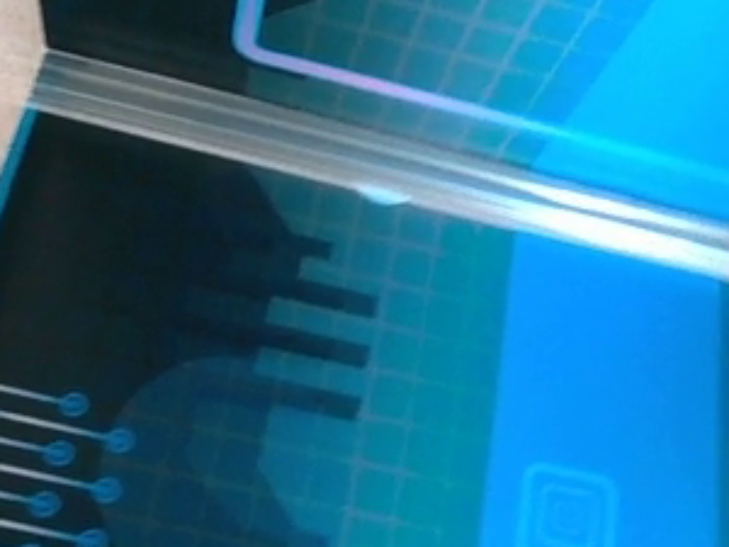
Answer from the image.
Is point (477, 20) or is point (268, 217) the farther one from the camera? Point (268, 217)
What's the camera's distance to point (314, 492)? 70.8 centimeters
Camera-to-point (530, 485) range? 74.5 centimeters
Estimate depth: point (535, 480). 74.8 centimeters
At what distance from the camera does point (635, 390) appear? 79.3 centimeters
Give me the depth of point (523, 368). 78.0 centimeters
From point (530, 485), how far is point (477, 20)? 35.5 centimeters
